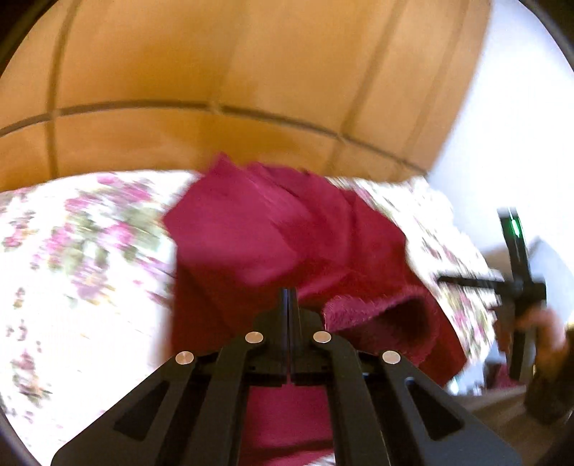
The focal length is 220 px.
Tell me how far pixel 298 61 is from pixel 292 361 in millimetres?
521

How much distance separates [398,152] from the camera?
72.0 centimetres

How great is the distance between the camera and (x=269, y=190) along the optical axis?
1.109 ft

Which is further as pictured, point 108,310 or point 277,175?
point 277,175

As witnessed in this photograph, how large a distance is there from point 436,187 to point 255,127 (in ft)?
3.57

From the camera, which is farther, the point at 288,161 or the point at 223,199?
the point at 288,161

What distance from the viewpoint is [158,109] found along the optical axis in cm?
31.1

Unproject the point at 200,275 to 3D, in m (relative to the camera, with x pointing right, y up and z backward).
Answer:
(-0.086, -0.036, -0.200)

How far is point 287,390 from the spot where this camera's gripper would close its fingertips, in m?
0.10

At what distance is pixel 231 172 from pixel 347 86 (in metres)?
0.41

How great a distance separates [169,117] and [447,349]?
0.64 m

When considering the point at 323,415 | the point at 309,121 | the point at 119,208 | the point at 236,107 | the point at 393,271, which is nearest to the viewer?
the point at 323,415

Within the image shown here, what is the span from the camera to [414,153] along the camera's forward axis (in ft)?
2.52

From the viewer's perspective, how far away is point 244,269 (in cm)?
21.7

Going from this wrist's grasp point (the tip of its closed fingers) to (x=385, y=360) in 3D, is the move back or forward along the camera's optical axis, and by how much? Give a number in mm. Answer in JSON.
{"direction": "back", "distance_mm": 72}

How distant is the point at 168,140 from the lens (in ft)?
1.20

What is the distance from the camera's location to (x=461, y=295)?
0.40 meters

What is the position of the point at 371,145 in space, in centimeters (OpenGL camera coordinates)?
(27.4, 30.8, -63.6)

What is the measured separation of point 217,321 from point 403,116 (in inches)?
31.43

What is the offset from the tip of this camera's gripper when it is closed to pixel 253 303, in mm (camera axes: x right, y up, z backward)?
(-33, -26, -67)

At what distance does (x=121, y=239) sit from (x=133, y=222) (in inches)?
1.34

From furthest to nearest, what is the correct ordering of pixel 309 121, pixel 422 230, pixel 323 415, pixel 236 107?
pixel 422 230 → pixel 309 121 → pixel 236 107 → pixel 323 415

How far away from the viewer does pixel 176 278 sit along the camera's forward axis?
0.674ft

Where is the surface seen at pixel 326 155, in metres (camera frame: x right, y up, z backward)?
(0.110, 0.241, -0.590)

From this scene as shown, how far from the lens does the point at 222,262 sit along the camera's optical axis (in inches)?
8.35

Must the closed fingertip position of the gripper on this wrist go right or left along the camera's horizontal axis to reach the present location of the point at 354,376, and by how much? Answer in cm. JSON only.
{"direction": "right", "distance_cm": 2.0}

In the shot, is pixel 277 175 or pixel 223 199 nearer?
pixel 223 199
